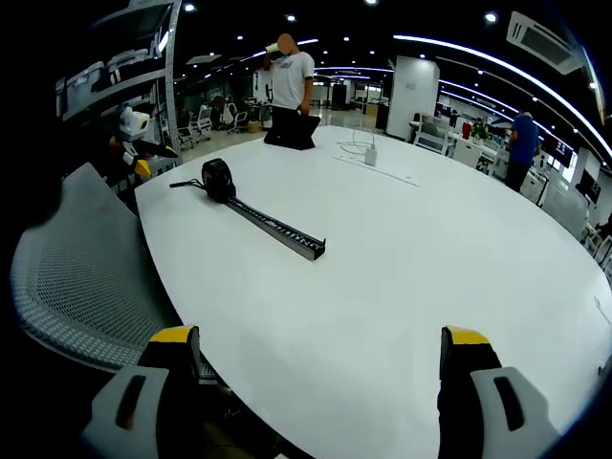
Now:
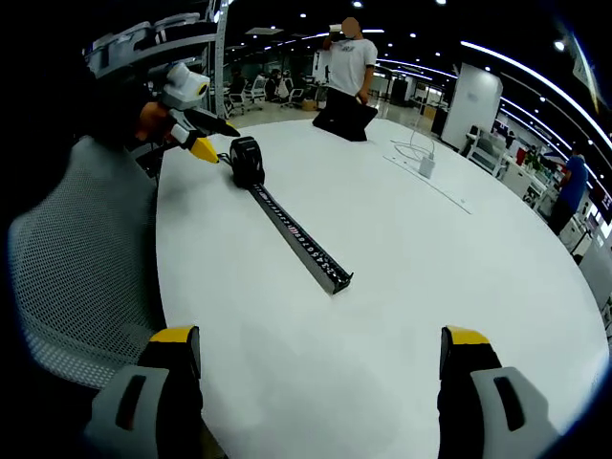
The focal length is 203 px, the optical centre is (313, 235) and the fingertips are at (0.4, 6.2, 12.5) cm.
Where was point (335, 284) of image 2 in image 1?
[315, 251]
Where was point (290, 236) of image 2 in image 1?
[268, 228]
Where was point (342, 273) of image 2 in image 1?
[317, 242]
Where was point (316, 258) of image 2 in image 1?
[294, 237]
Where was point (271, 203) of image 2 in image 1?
[246, 208]
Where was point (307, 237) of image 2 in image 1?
[283, 225]
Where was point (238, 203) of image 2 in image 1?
[218, 215]
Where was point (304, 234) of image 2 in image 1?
[280, 224]
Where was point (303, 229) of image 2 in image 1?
[278, 221]
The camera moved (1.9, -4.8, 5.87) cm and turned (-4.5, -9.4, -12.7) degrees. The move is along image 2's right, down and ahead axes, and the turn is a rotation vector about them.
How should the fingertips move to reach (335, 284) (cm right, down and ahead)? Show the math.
In image 1: (315, 251)
Lens distortion: small
Corrected for the turn = (315, 251) rotated by (4.5, 9.4, 12.7) degrees = (346, 239)
Parallax in y = 239 − 284 = -45 px
Pixels from centre = 239 − 235 = 4 px
Depth = (focal length × move down − pixels from centre × move ahead) ÷ parallax = (203 × (-4.8) − 4 × 5.87) ÷ (-45) = (-974.4 − 23.48) ÷ (-45) = -997.88 ÷ (-45) = 22.2 cm
Right of the camera ≈ 2.5 cm
Down from the camera ≈ 5.5 cm
From the fingertips = (right, down, depth) − fingertips = (2.5, 5.5, 22.2) − (0.4, 6.2, 12.5) = (2.1, -0.7, 9.7) cm
Is that point where the fingertips would close? no
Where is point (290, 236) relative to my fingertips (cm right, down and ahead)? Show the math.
In image 1: (268, 228)
Lens distortion: small
Corrected for the turn = (268, 228) rotated by (4.5, 9.4, 12.7) degrees = (306, 206)
Parallax in y = 206 − 236 = -30 px
Pixels from centre = 206 − 235 = -29 px
Depth = (focal length × move down − pixels from centre × move ahead) ÷ parallax = (203 × (-4.8) − (-29) × 5.87) ÷ (-30) = (-974.4 − (-170.23)) ÷ (-30) = -804.17 ÷ (-30) = 26.8 cm
Right of the camera = (x − centre x) × depth ÷ focal length = (290 − 313) × 26.8 ÷ 203 = -3.0 cm
Down from the camera = (y − centre y) × depth ÷ focal length = (236 − 235) × 26.8 ÷ 203 = 0.1 cm
From the fingertips = (right, down, depth) − fingertips = (-3.0, 0.1, 26.8) − (0.4, 6.2, 12.5) = (-3.4, -6.1, 14.3) cm
Is that point where the fingertips would close? no
